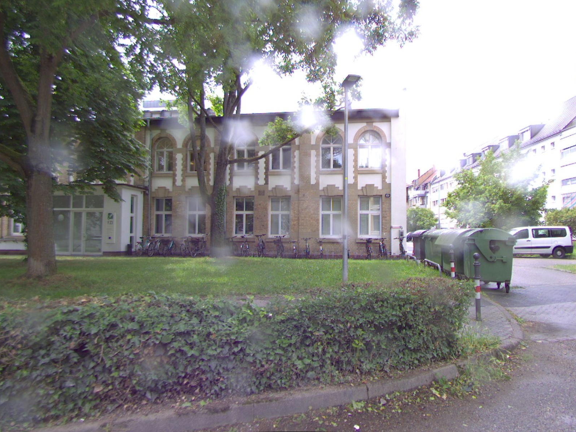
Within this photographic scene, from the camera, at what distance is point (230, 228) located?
20.5m

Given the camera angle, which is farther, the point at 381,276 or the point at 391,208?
the point at 391,208

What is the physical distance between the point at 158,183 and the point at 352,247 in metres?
11.9

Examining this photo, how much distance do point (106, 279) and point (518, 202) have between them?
1213 inches

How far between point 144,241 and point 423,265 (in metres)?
15.0

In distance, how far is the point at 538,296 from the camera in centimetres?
755

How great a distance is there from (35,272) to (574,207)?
1637 inches

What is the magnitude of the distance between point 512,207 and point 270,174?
2109 centimetres

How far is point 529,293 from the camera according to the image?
25.1ft

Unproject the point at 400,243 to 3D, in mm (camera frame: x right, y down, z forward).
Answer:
(5881, 1390, 18370)

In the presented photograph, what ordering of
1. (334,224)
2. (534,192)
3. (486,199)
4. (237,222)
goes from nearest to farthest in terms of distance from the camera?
(334,224), (237,222), (534,192), (486,199)

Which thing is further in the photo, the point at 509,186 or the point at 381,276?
the point at 509,186

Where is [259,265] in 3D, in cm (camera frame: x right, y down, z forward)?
(-89, 151, 1116)

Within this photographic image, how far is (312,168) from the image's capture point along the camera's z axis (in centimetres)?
1975

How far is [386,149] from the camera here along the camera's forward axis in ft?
62.8

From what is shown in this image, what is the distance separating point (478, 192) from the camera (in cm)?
3088

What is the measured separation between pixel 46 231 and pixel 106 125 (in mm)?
8557

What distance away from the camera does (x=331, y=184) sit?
19.5 metres

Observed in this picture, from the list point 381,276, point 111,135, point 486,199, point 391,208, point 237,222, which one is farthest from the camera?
point 486,199

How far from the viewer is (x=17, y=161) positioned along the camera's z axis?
25.1 ft

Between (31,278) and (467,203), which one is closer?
(31,278)

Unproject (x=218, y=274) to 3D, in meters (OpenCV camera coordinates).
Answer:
(-1.77, 1.44, 9.13)

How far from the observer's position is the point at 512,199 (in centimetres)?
2854
